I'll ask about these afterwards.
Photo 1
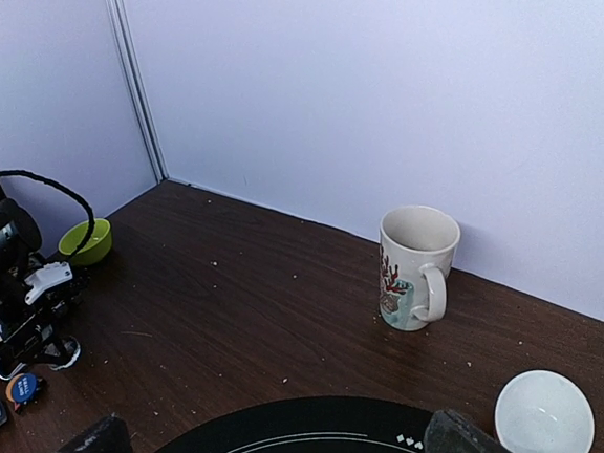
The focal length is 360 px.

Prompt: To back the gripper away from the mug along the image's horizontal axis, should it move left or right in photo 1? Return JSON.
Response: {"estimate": "left"}

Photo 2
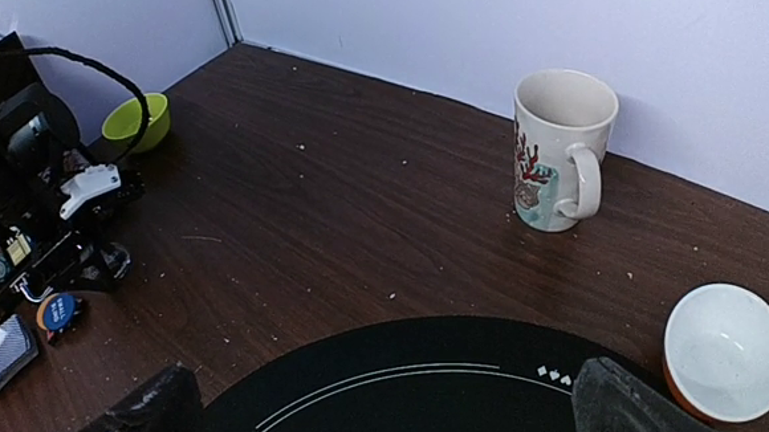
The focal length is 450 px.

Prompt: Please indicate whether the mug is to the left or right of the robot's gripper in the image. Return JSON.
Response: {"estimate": "right"}

